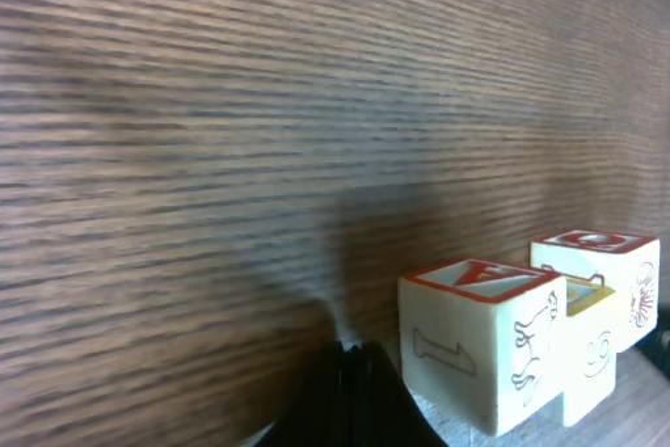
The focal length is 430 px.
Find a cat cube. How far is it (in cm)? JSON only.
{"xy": [481, 308], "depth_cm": 8.7}
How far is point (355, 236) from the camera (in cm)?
10.0
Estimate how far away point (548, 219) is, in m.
0.151
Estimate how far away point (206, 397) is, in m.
0.082
